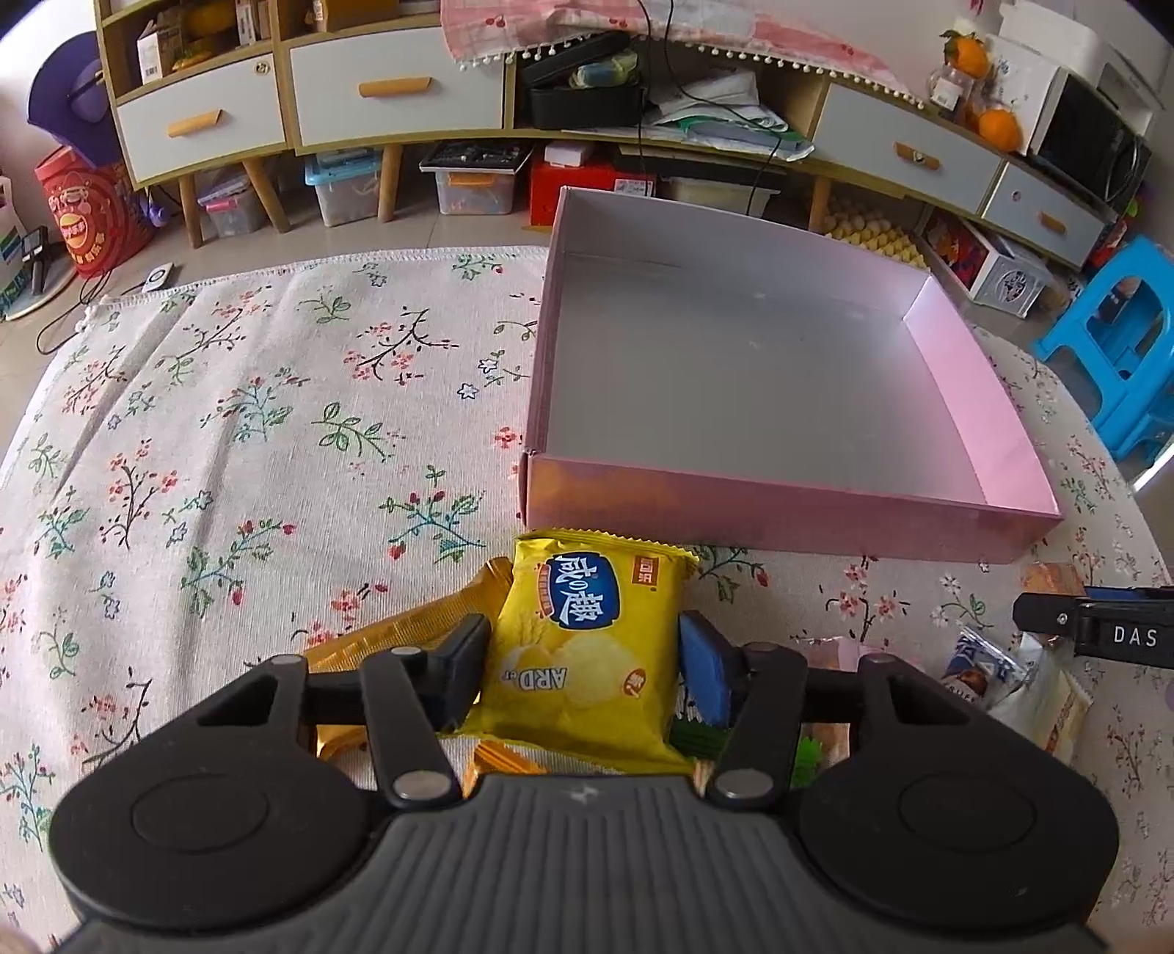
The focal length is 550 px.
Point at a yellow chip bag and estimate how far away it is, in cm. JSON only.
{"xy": [588, 632], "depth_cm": 13.4}
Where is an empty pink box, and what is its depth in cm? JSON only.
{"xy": [791, 505], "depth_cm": 18.1}
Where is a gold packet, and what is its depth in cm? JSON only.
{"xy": [410, 632], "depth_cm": 16.3}
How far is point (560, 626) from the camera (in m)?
0.135
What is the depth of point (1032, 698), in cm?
16.5
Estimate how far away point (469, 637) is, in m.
0.123
